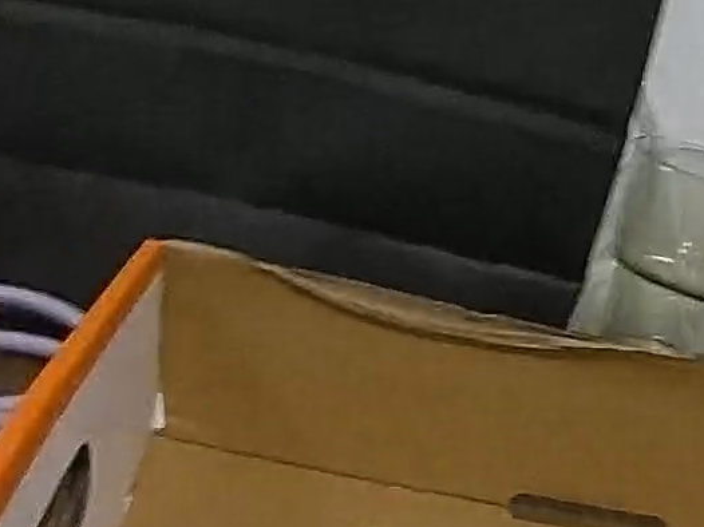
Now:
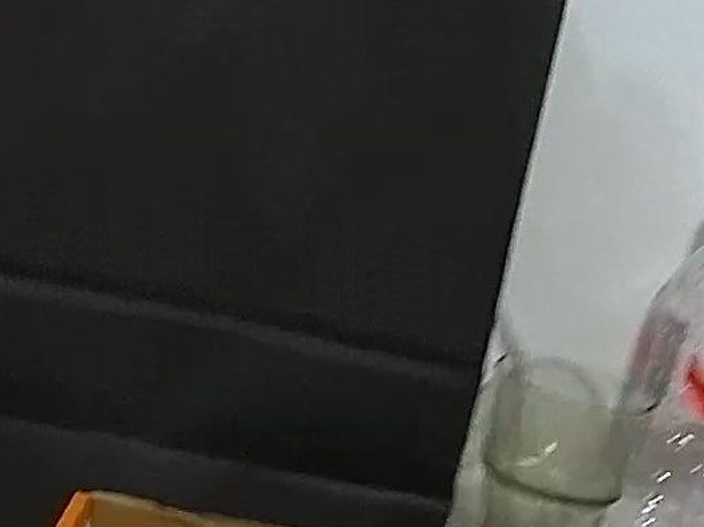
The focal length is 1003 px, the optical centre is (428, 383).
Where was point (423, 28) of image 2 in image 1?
out of view
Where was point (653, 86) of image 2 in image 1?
out of view
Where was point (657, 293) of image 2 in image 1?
out of view
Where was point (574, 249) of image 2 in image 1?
out of view
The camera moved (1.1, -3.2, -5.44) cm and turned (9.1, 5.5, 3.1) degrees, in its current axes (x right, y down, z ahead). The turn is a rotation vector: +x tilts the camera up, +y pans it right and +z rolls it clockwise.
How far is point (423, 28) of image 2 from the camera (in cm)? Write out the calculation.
Match in image 1: out of view, so can't triangulate
Estimated depth ≈ 39.3 cm
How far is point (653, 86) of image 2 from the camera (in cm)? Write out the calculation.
Match in image 1: out of view, so can't triangulate
Estimated depth ≈ 51.4 cm
